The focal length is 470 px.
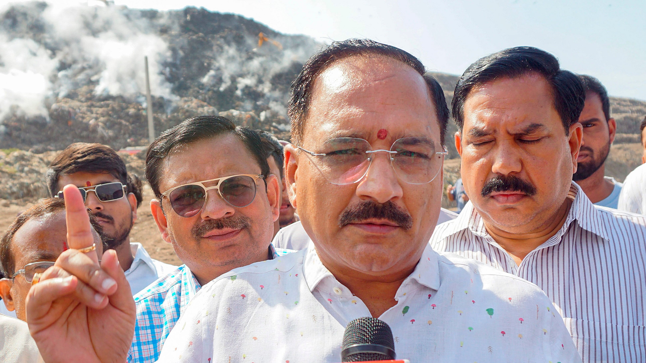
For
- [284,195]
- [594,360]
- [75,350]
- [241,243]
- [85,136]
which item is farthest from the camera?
[85,136]

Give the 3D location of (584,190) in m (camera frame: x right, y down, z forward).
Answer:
(2.57, 0.09, 4.59)

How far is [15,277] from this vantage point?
2781mm

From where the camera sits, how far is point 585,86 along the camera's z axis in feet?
14.7

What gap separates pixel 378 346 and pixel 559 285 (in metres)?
1.79

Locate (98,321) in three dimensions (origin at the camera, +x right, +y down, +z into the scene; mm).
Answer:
(-771, 481, 1606)

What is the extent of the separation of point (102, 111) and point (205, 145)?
31.8 m

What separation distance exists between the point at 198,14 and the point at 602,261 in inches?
1949

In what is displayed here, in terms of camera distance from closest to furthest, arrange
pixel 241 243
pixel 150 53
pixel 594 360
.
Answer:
pixel 594 360 → pixel 241 243 → pixel 150 53

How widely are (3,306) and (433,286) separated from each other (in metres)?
3.49

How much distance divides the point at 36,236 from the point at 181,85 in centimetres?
3618

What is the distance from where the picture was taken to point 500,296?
5.59 feet

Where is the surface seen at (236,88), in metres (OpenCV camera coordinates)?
(-6.81, -7.36, 36.84)

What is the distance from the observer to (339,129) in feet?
5.77

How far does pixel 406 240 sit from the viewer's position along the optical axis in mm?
1686

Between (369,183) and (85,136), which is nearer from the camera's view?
(369,183)

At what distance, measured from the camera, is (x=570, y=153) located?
269 cm

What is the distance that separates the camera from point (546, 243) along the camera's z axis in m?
2.61

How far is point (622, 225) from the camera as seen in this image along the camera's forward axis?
103 inches

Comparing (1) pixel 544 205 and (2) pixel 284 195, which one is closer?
(1) pixel 544 205

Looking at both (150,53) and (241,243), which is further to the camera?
(150,53)

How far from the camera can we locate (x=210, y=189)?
2.77m

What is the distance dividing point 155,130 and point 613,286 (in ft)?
103
